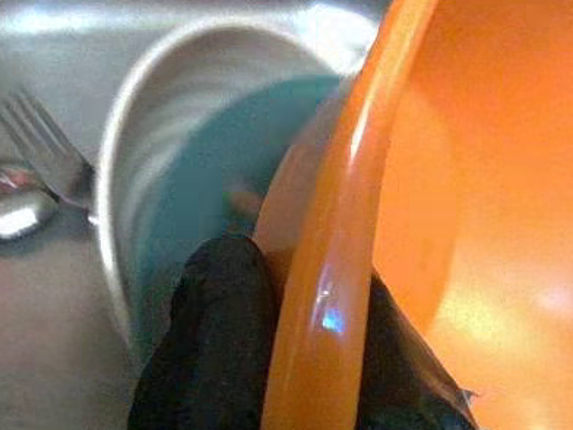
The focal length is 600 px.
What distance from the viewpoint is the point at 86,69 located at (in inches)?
10.44

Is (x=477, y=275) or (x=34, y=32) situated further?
(x=34, y=32)

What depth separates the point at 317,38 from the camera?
329 mm

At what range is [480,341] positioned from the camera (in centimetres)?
18.2

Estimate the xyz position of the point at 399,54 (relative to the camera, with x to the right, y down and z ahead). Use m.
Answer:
(0.012, -0.017, 0.064)

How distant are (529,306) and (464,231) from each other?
0.033 metres

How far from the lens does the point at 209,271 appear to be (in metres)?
0.079

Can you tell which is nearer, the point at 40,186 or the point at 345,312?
the point at 345,312

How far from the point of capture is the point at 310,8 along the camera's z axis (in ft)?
1.070

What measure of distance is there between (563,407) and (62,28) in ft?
0.817

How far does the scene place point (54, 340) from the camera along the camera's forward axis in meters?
0.203

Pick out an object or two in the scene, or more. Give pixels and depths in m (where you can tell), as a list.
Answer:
- spoon (2, 195): 0.223 m
- teal dish (179, 179)

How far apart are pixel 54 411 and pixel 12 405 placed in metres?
0.014

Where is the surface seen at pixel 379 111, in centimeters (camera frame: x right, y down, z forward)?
(1.0, -1.1, 6.3)

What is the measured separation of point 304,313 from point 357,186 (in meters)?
0.014

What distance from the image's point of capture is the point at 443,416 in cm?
6.3

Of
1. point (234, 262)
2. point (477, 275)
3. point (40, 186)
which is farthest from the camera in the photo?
point (40, 186)

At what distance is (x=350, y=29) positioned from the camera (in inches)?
13.18
